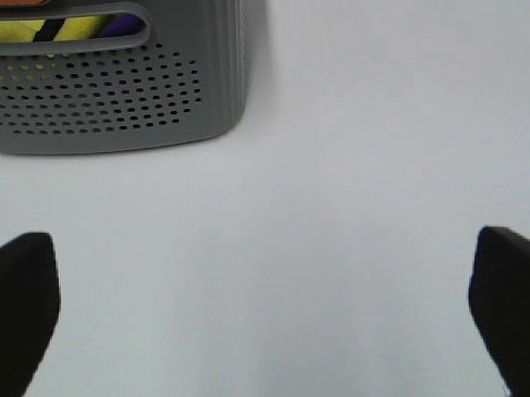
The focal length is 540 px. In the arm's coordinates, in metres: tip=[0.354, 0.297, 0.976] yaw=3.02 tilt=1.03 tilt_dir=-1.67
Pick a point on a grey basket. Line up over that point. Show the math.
Grey basket: at (113, 51)
Where the gripper would land: below the picture
Offset right in the picture ≈ -0.097 m
Offset up in the picture ≈ 0.198 m
Picture right, in the arm's axes = (cos(yaw), sin(yaw)) = (cos(3.02), sin(3.02)) = (-0.993, 0.121)
Picture up, in the arm's axes = (-sin(yaw), cos(yaw)) = (-0.121, -0.993)
Move = offset right × picture right + offset up × picture up = -0.097 × (-0.993, 0.121) + 0.198 × (-0.121, -0.993) = (0.072, -0.208) m
New position = tip + move = (0.354, 0.297) + (0.072, -0.208) = (0.426, 0.089) m
Length of the move = √(0.072² + (-0.208)²) = 0.220 m
Lined up to begin with (within 0.02 m)? 0.220 ≥ 0.02, so no
